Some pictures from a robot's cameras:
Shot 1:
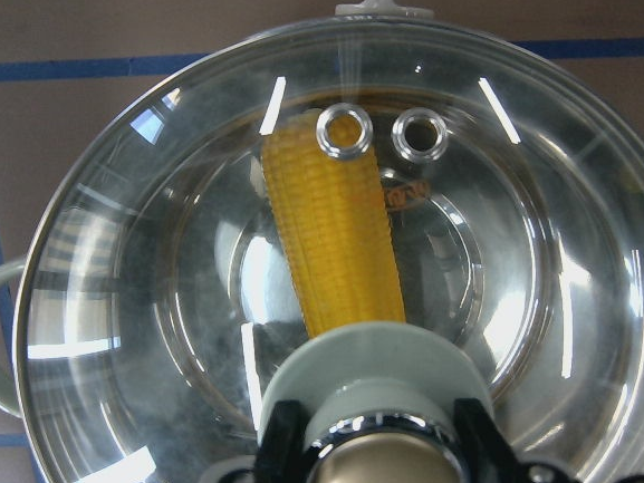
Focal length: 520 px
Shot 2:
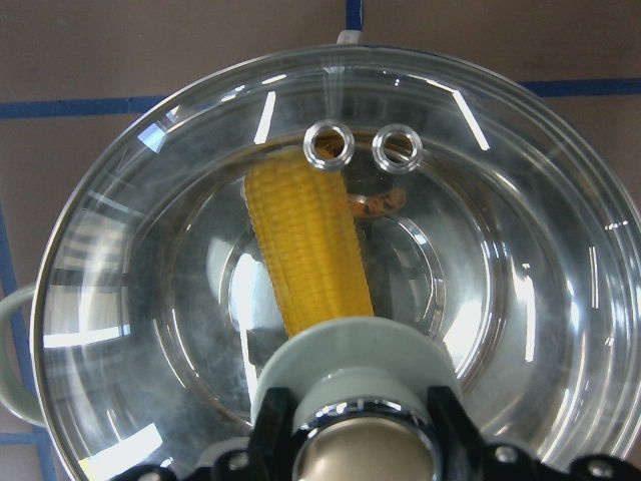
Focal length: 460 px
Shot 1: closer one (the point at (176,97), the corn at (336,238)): the point at (176,97)
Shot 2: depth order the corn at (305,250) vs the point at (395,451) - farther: the corn at (305,250)
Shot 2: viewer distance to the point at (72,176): 0.299 m
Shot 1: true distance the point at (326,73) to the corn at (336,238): 0.068 m
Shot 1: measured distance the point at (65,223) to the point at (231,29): 0.157 m
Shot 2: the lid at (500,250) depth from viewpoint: 0.238 m
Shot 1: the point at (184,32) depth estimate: 0.282 m
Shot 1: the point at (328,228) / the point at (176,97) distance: 0.079 m
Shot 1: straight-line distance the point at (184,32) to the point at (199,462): 0.219 m
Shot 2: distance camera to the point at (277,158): 0.203 m
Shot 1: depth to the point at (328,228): 0.212 m
